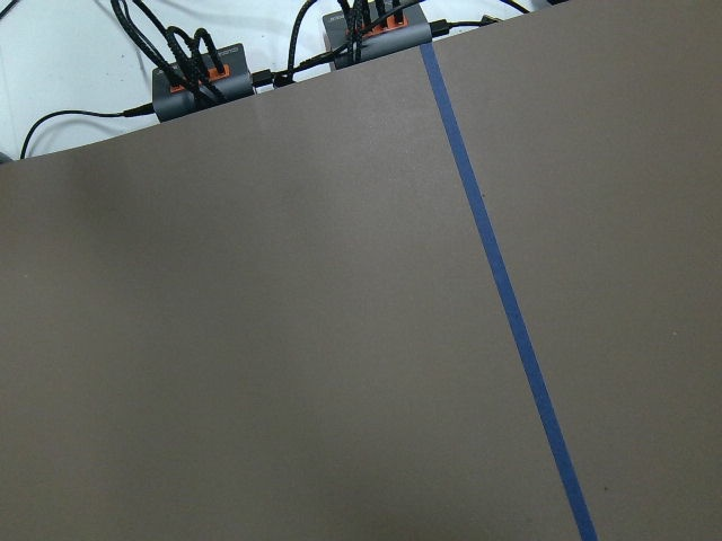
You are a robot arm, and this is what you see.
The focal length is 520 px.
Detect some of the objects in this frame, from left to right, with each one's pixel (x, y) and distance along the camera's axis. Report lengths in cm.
1. black cable: [144, 109], 48.9 cm
2. black cable: [202, 35], 45.4 cm
3. blue tape strip: [565, 468], 34.6 cm

